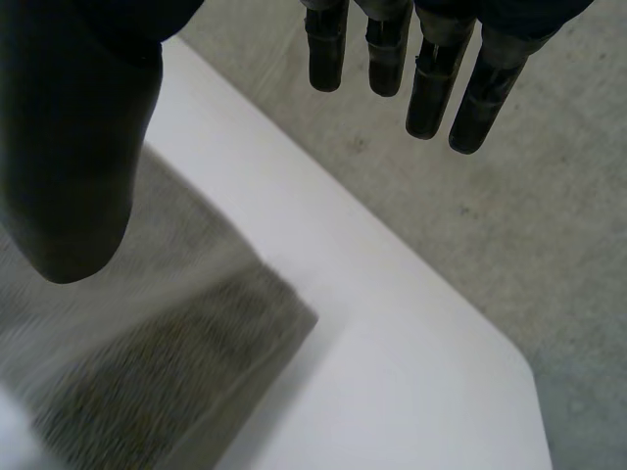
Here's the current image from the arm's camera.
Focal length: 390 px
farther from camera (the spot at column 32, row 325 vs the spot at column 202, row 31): spot at column 202, row 31
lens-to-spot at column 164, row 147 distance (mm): 418
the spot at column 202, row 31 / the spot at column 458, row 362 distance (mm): 701
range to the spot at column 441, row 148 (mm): 601
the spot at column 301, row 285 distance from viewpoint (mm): 374
